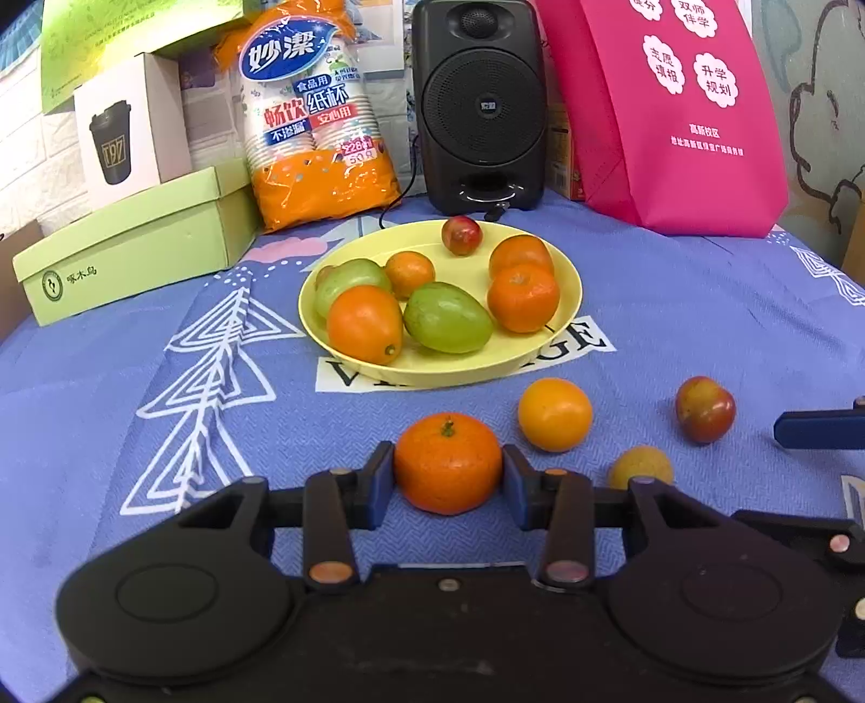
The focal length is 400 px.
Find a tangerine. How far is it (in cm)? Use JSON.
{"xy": [447, 463], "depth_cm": 13.2}
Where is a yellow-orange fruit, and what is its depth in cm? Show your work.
Location: (554, 414)
Edge pixels: (517, 415), (592, 415)
Span in pixels = 592 - 517 = 75 px
Physical span ≈ 3.2 cm
Distance = focal length * physical span / span in pixels = 400 * 3.2 / 75 = 17.1 cm
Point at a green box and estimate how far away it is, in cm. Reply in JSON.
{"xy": [141, 244], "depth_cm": 27.5}
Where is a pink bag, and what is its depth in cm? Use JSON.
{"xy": [676, 108], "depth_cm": 30.7}
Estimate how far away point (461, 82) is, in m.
0.304
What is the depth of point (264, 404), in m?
0.190
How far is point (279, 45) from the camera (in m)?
0.280
